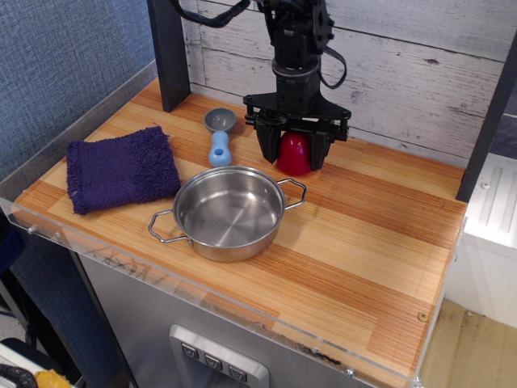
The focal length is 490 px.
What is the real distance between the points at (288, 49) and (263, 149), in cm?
11.6
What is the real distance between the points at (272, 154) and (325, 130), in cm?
6.8
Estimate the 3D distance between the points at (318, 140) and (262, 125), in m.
0.056
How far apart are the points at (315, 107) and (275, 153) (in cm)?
7.3
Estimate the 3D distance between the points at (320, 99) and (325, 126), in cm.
2.7
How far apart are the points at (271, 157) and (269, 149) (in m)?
0.011
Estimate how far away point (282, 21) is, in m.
0.401
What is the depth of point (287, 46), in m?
0.397
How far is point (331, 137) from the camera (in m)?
0.456
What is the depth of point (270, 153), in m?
0.489
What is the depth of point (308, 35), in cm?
39.1
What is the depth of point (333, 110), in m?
0.444
